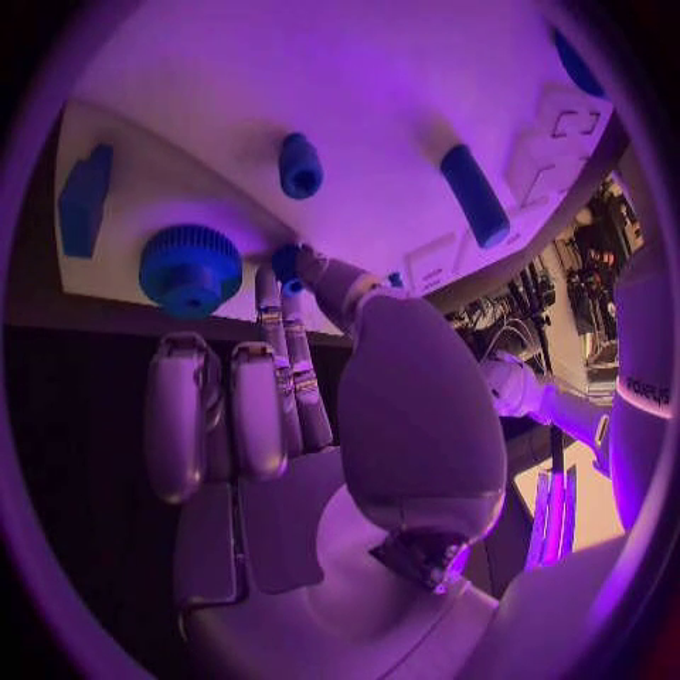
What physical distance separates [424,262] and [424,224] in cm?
5.8

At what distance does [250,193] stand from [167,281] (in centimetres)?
5.7

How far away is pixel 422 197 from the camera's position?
92mm

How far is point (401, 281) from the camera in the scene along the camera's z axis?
200 mm

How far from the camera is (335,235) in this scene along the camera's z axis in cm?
11.4

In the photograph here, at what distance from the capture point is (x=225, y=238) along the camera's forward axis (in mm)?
84

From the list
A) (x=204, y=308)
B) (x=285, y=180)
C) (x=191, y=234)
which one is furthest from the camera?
(x=204, y=308)

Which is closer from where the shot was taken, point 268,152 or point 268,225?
point 268,152

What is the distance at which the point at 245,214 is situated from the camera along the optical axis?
0.08 m

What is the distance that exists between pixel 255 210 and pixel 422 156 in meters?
0.08

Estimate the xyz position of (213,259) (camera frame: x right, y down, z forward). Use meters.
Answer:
(-0.062, -0.032, 0.083)

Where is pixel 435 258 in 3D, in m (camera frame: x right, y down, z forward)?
(0.103, -0.066, 0.172)

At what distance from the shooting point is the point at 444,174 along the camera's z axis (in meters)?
0.07

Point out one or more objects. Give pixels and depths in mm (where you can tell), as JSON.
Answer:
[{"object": "blue gear", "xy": [190, 265], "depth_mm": 78}, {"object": "blue block", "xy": [85, 200]}]

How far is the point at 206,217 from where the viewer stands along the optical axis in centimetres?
6.8

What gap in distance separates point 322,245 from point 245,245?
4.8cm

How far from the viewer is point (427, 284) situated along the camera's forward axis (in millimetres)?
237
